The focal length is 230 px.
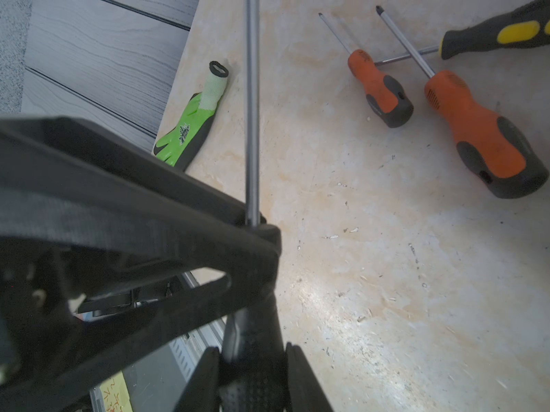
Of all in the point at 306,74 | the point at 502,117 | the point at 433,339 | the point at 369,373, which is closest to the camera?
the point at 502,117

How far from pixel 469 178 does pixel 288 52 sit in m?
0.239

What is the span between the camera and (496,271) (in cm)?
17.9

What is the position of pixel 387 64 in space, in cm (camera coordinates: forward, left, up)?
(23.7, -10.5, 12.4)

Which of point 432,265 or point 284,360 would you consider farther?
point 432,265

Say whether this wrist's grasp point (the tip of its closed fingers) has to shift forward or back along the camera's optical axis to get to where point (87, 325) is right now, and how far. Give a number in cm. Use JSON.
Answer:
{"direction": "back", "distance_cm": 3.1}

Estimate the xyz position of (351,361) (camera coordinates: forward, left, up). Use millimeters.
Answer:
(225, -72, -140)

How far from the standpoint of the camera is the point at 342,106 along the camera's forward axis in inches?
10.19

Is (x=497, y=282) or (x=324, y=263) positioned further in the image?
(x=324, y=263)

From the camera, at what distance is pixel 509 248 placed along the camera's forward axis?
0.581 ft

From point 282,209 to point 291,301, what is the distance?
10.2 centimetres

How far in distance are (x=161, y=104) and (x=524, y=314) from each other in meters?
0.628

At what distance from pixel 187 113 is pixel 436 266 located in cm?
40.5

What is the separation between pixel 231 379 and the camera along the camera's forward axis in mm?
72

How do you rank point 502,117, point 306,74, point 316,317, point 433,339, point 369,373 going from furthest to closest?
point 306,74, point 316,317, point 369,373, point 433,339, point 502,117

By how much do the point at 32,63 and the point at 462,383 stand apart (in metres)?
1.026

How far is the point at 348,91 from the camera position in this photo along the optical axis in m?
0.257

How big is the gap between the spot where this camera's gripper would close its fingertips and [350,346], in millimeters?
173

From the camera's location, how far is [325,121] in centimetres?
26.9

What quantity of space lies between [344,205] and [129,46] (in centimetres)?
59.1

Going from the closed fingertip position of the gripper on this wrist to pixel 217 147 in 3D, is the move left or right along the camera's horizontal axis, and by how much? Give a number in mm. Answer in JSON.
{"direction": "left", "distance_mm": 87}

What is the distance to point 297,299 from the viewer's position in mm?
265

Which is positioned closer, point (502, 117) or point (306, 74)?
point (502, 117)

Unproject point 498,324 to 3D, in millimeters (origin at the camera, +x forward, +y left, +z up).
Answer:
(175, -156, -78)

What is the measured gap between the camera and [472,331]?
18.1 centimetres

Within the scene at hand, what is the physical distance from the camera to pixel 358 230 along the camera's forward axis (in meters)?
0.235

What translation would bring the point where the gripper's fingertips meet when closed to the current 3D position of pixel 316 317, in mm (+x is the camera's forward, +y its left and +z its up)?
(157, -52, -57)
